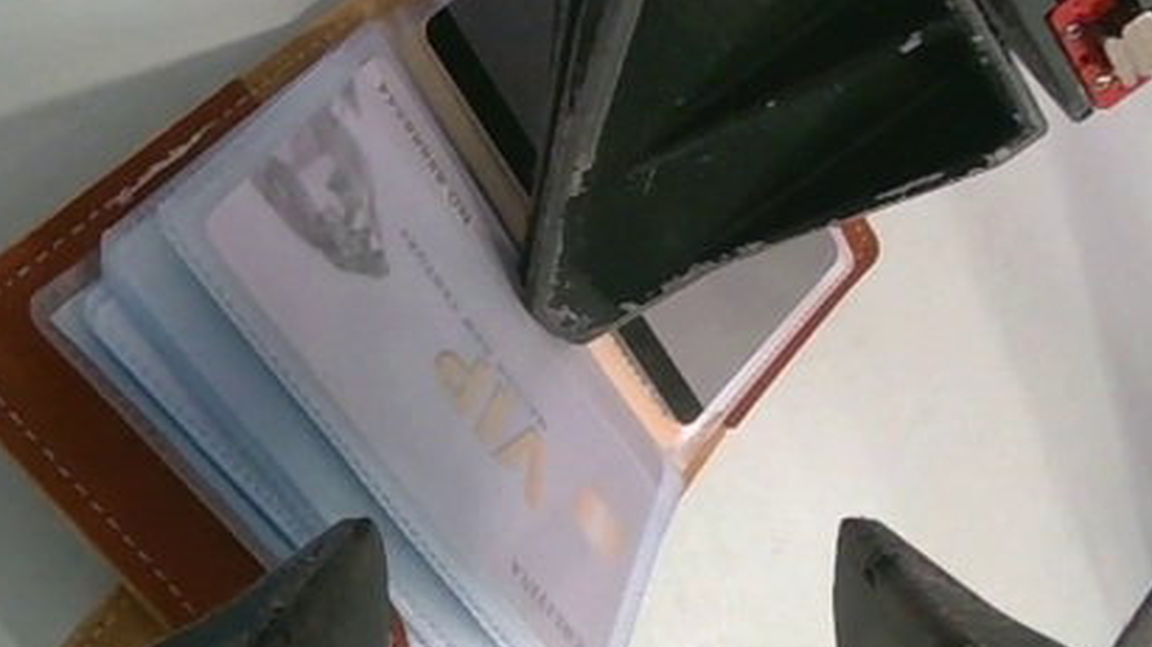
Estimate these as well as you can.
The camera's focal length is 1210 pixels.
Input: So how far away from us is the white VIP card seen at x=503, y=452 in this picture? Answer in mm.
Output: 184
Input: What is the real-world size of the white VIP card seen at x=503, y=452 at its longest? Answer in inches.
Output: 3.7
